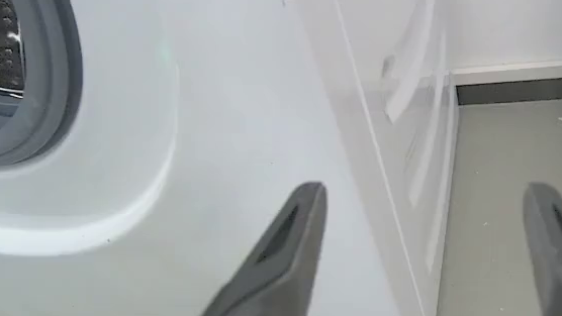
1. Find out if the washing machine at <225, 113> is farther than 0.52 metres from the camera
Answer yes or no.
no
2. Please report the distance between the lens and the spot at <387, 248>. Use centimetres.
36.0 centimetres
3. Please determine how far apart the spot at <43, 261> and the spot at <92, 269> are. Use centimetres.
4.7 centimetres
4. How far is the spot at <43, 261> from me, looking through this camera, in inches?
19.3 inches
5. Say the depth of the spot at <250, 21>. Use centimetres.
25.2 centimetres
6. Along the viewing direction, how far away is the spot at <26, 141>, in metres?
0.409 metres
